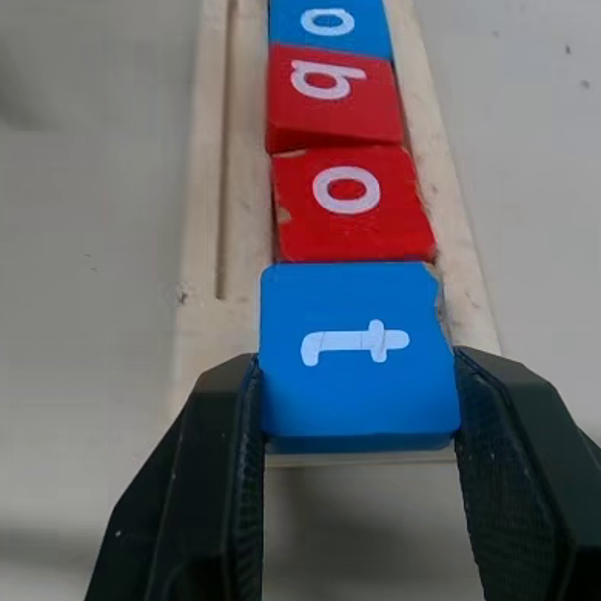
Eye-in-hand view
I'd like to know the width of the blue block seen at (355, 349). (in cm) about 3.0 centimetres
